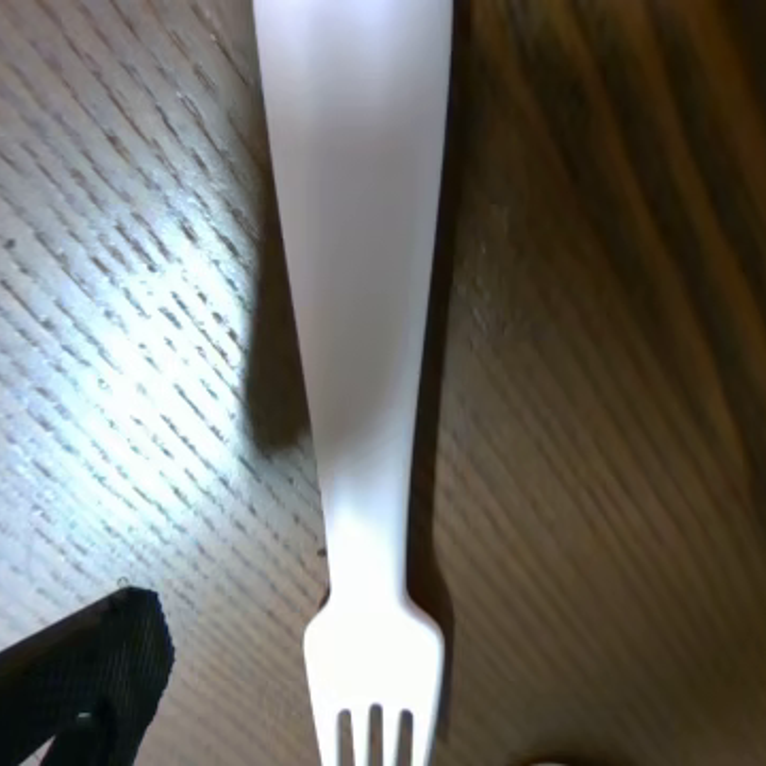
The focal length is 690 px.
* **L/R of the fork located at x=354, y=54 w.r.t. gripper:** left
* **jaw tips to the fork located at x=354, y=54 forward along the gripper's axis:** 1.9 centimetres
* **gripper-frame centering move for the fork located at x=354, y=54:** left: 1.3 centimetres, up: 7.1 centimetres
